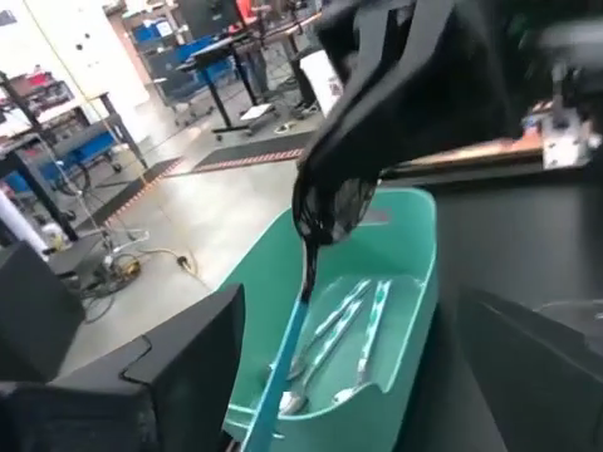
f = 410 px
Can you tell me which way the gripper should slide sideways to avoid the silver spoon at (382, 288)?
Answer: left
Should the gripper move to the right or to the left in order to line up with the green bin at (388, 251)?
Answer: right
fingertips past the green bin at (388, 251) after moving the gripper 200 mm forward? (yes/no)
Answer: no
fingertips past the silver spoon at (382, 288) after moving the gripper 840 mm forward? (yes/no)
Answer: yes
